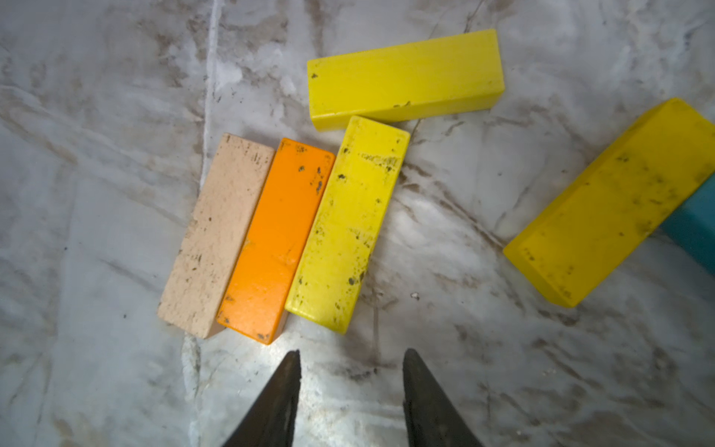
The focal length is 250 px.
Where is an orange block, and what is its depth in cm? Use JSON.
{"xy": [276, 239], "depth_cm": 11.9}
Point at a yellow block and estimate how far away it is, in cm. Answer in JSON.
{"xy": [348, 224], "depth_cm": 11.5}
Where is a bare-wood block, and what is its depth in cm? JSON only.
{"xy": [217, 236], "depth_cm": 12.2}
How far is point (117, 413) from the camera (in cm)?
13.0
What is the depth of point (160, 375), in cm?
13.0
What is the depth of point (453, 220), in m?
0.122
